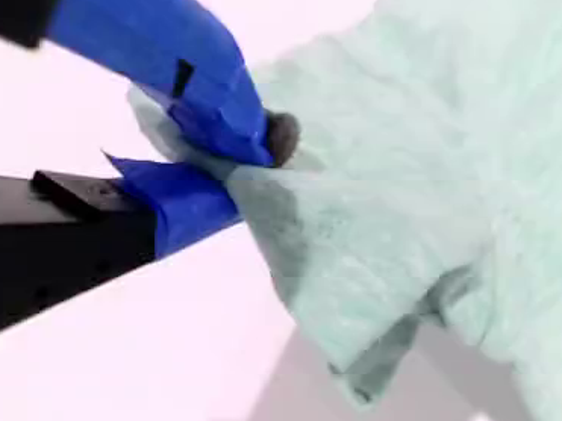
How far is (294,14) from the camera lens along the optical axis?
20.1 centimetres

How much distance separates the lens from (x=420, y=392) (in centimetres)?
15.1

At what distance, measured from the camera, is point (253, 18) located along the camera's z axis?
21.3cm

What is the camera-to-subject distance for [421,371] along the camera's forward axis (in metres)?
0.15
